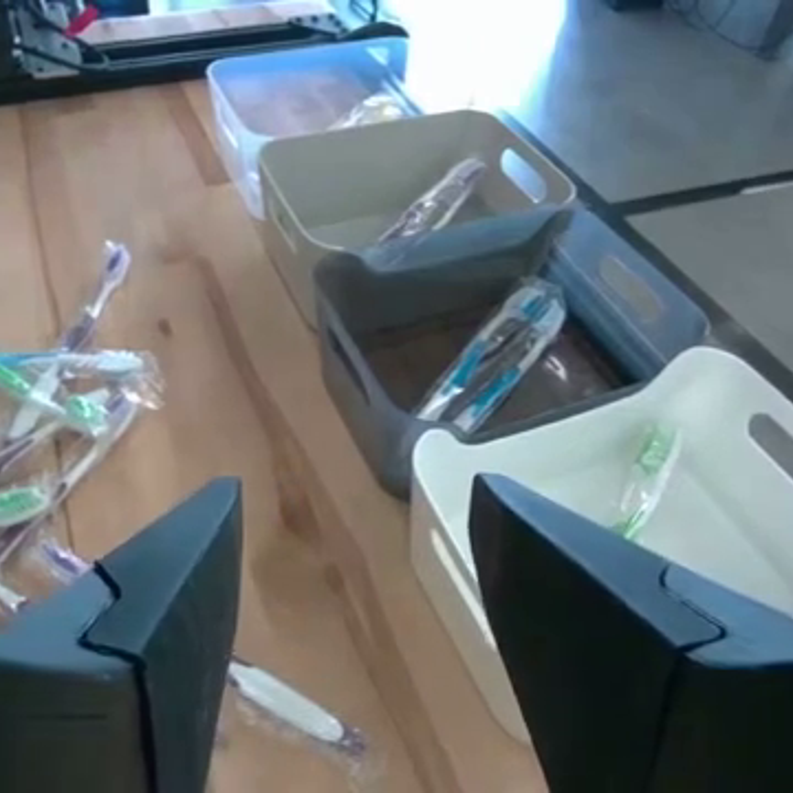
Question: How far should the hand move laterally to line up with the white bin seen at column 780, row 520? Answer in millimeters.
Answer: 236 millimeters to the right.

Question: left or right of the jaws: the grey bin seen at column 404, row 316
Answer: Right.

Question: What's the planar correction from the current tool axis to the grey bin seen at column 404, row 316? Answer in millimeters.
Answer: 56 millimeters to the right; 69 millimeters down.

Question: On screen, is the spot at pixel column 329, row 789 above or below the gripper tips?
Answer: Below.

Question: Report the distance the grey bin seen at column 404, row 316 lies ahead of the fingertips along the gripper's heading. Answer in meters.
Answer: 0.377 meters.

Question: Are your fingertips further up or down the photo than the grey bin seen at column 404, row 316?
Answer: Down.

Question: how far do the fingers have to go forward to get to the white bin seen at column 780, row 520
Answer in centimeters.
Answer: 22.6 centimeters.

